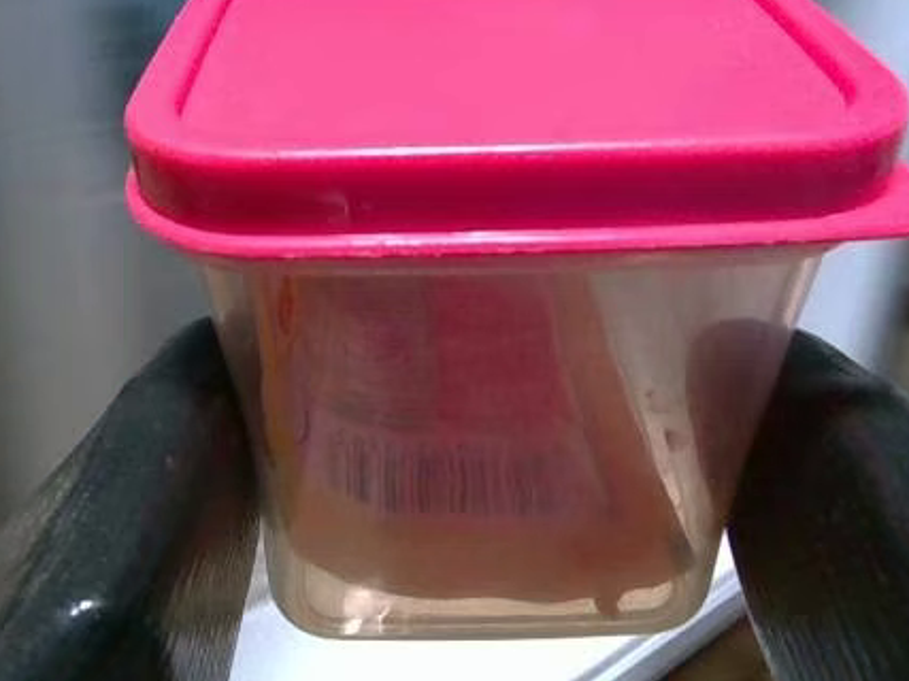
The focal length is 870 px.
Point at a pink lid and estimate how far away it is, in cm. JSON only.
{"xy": [435, 71], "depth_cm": 7.5}
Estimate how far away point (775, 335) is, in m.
0.07
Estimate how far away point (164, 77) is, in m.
0.07
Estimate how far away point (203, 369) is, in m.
0.08
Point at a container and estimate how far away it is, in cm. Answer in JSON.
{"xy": [509, 158], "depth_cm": 6.1}
